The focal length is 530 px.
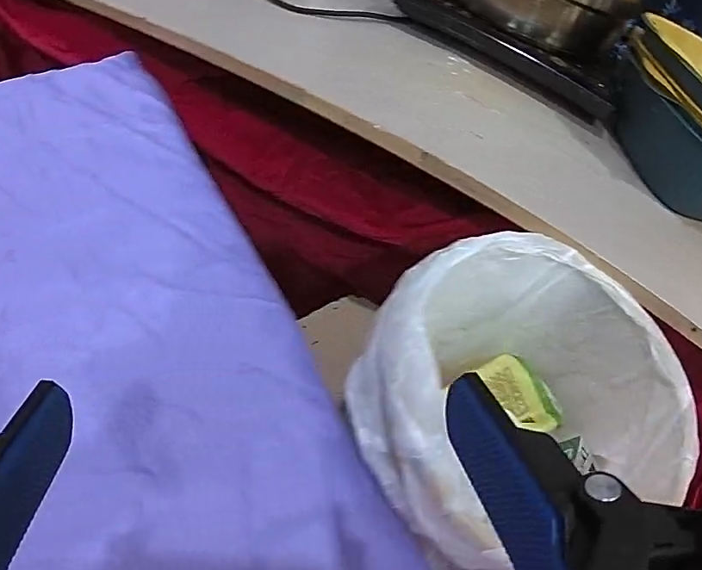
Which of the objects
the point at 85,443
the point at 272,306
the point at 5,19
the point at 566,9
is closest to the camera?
the point at 85,443

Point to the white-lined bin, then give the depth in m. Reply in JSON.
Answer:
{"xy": [538, 364], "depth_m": 0.457}

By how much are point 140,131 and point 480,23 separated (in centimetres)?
38.3

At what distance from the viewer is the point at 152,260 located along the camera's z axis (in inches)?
12.58

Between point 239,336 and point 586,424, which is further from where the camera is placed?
point 586,424

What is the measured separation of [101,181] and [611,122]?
544mm

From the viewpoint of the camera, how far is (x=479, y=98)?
496 mm

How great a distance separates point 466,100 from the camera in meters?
0.49

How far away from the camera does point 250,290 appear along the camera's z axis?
1.080 feet

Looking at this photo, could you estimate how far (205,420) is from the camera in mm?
269

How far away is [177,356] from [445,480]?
0.16 meters

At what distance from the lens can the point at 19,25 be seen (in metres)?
0.54

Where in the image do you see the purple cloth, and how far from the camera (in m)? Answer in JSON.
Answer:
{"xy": [47, 226], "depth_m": 0.307}

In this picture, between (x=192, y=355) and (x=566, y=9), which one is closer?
(x=192, y=355)

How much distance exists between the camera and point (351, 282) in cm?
60.1

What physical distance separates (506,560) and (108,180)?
352 mm

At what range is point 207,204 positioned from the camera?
14.28 inches

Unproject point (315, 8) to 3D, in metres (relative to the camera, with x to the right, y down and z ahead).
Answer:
(-0.031, -0.309, 0.537)

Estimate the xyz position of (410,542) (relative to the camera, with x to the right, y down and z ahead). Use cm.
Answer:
(3.7, 13.9, 26.2)
